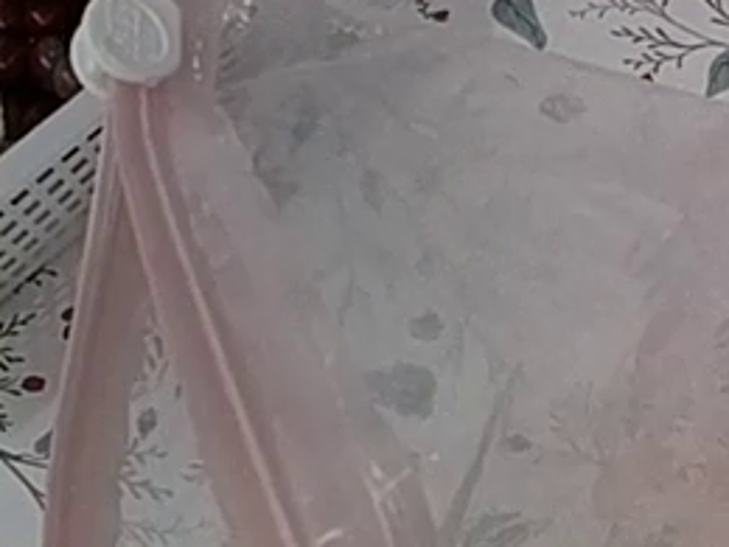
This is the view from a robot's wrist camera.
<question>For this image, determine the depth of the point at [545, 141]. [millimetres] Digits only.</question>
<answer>351</answer>
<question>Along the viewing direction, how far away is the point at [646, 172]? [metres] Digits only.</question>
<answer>0.343</answer>
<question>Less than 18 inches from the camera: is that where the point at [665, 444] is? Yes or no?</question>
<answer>Yes.</answer>
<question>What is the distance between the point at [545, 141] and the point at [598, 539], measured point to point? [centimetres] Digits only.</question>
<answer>14.6</answer>
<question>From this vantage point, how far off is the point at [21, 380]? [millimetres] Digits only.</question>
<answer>344</answer>
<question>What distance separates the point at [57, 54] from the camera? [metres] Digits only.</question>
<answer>0.326</answer>
